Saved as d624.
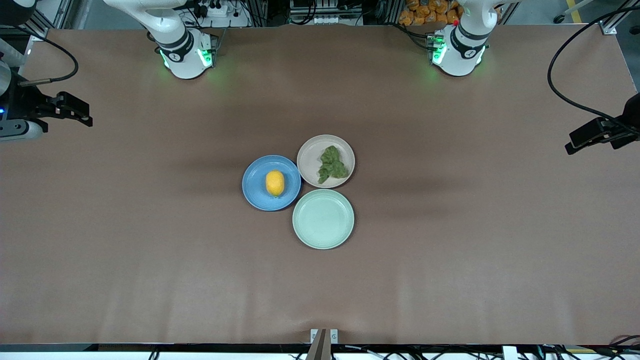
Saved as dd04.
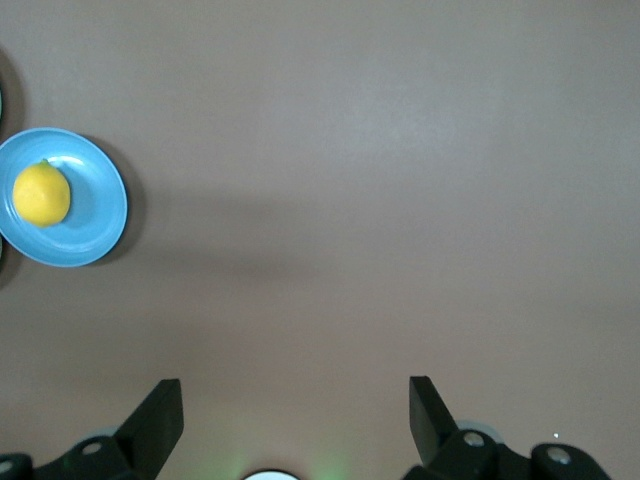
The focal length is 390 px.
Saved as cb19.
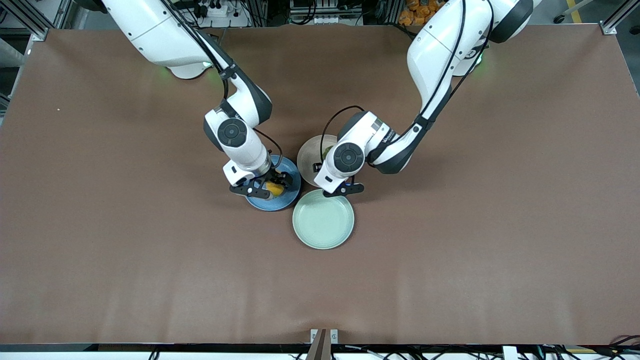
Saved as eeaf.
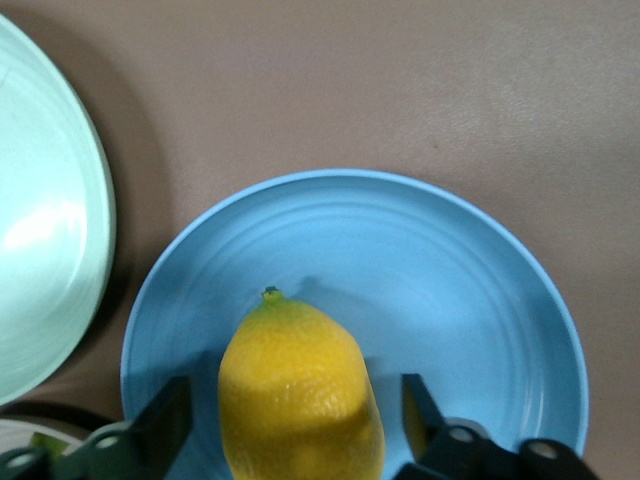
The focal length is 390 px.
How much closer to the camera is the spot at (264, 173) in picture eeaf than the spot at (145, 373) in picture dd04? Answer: 47 centimeters
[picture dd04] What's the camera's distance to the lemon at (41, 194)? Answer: approx. 51 centimeters
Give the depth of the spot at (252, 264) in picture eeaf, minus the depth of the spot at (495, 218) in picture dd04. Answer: -41 centimeters
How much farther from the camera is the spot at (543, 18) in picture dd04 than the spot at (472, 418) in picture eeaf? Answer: 34 centimeters
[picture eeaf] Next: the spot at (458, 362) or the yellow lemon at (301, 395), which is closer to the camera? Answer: the yellow lemon at (301, 395)
